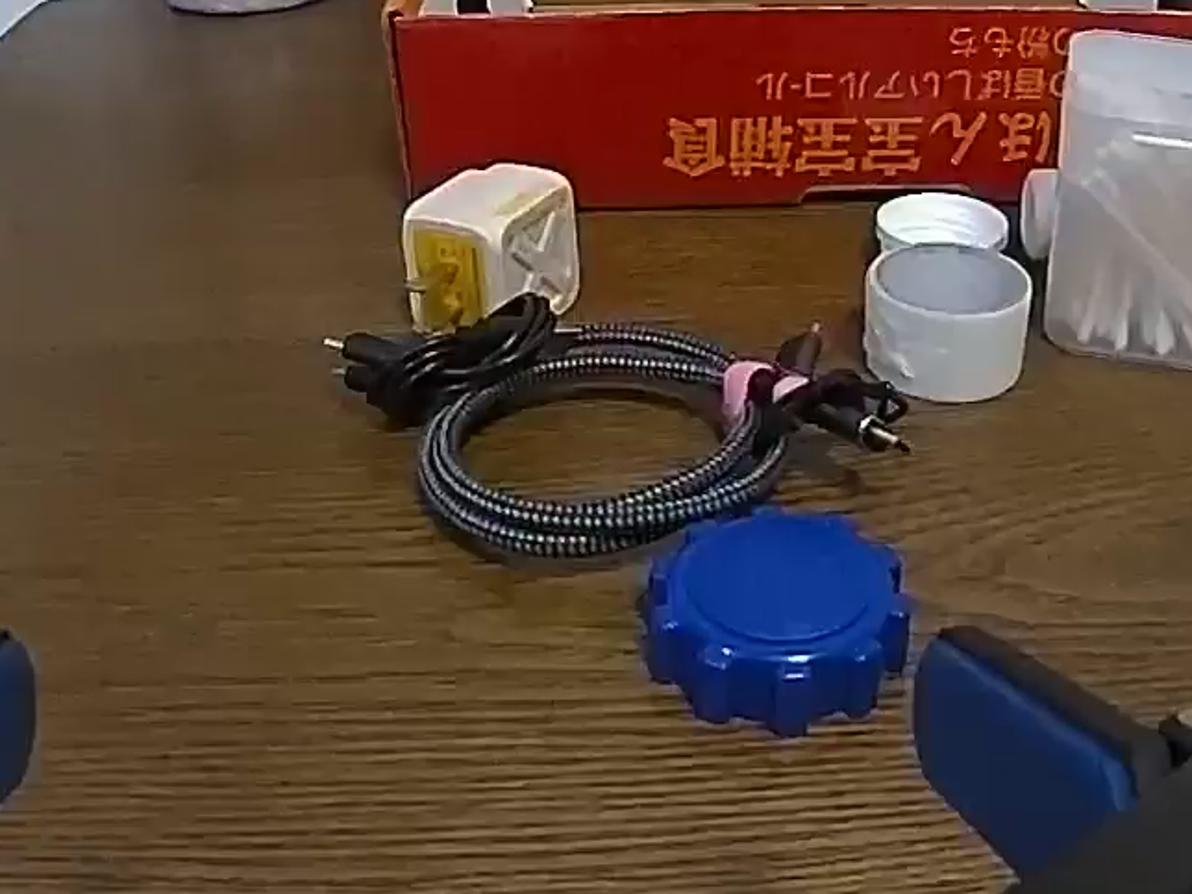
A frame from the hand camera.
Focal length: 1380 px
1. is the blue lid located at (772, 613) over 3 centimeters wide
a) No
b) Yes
b
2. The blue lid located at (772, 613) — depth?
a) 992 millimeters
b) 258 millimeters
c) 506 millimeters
b
